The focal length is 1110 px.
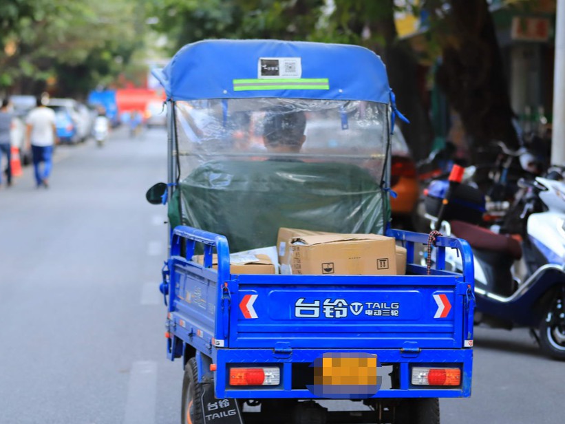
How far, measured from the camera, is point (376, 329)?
188 inches

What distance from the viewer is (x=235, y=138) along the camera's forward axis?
272 inches

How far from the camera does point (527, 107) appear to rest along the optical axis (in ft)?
73.7

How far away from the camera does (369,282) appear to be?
478 cm

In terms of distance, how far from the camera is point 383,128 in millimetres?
6970

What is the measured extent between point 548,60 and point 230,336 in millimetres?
17922

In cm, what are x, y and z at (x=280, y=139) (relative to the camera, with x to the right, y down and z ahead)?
(-1, -45, 696)

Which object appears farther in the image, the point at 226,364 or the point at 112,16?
the point at 112,16

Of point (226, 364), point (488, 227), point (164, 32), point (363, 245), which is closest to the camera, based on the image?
point (226, 364)

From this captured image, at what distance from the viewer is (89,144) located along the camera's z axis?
47547 mm

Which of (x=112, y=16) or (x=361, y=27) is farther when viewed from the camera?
(x=112, y=16)

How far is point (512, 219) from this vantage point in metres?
9.50

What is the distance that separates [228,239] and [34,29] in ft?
103

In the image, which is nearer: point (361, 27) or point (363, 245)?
point (363, 245)

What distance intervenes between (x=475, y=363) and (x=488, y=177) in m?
7.30

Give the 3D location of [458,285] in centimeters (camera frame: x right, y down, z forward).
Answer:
(77, 32, 485)

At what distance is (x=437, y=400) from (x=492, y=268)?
309 centimetres

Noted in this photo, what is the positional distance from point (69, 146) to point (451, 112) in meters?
21.0

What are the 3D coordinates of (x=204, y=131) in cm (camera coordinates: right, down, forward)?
(-48, -49, 680)

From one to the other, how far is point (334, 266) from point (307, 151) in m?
1.75

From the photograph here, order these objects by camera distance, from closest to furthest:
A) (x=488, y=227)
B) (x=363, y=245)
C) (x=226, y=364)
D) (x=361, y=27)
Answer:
(x=226, y=364), (x=363, y=245), (x=488, y=227), (x=361, y=27)

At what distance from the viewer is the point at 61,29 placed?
38462 millimetres

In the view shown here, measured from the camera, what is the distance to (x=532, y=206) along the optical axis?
857 centimetres
